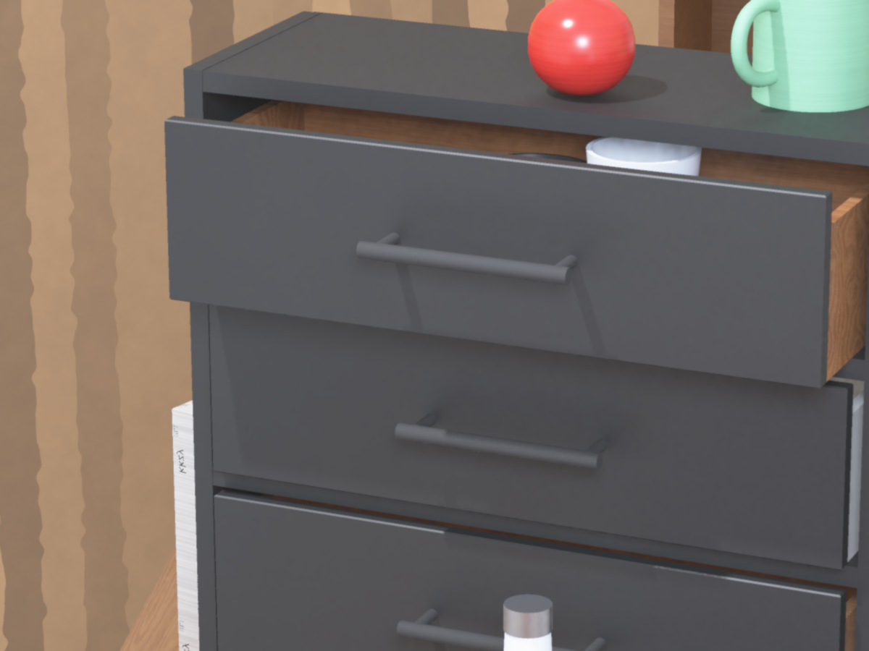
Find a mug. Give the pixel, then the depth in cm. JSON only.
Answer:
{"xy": [805, 53], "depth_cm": 226.7}

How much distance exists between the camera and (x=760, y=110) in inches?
89.88

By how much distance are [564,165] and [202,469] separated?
1.315 ft

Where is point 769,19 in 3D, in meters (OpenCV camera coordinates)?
(0.211, -0.193, 2.276)

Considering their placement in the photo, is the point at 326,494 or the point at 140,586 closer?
the point at 326,494

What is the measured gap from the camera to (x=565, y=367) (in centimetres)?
232.4

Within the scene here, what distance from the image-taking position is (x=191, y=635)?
2.89 metres

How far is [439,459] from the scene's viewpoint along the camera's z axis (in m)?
2.38

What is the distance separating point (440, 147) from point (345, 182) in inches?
2.71

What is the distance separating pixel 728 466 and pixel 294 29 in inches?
17.94

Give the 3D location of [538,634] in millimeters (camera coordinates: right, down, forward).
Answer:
(64, 189, 2209)

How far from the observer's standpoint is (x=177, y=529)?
2.87 meters

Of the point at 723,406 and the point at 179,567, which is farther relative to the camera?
the point at 179,567

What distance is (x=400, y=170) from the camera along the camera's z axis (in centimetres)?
226.9

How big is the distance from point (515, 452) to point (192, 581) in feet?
2.03

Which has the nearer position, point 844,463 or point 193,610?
point 844,463

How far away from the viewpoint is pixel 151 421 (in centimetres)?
507.0

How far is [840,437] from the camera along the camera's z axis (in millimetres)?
2258
